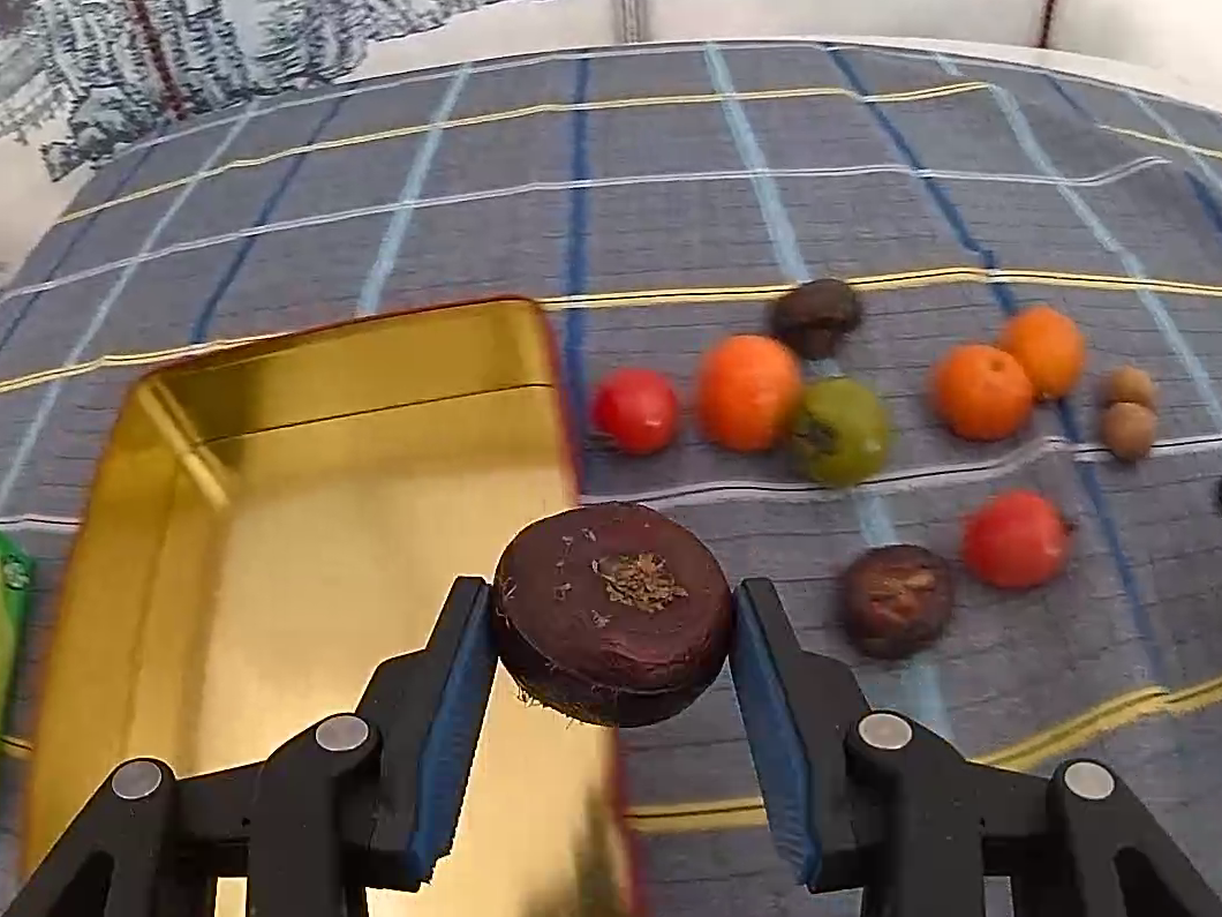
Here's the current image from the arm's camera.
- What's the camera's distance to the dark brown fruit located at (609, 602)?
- 4 in, roughly.
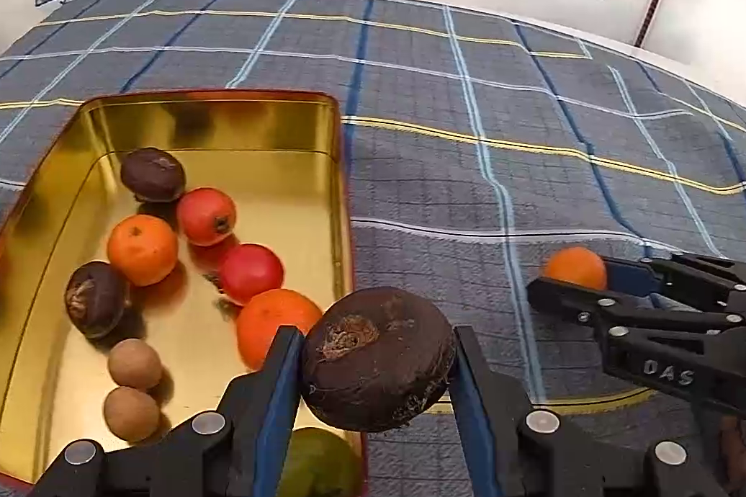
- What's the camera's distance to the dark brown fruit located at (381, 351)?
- 4 in, roughly.
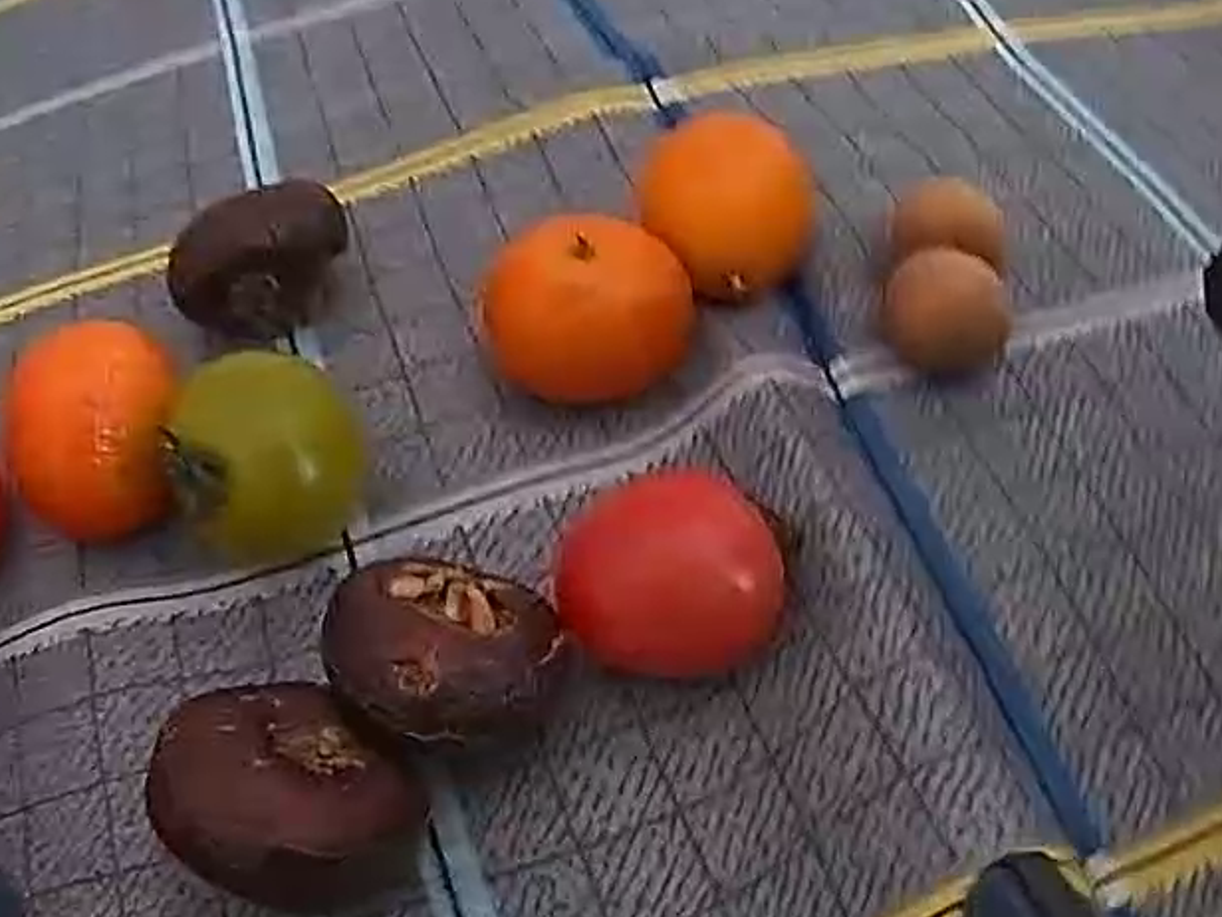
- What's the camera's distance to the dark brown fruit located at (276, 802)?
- 6 in, roughly.
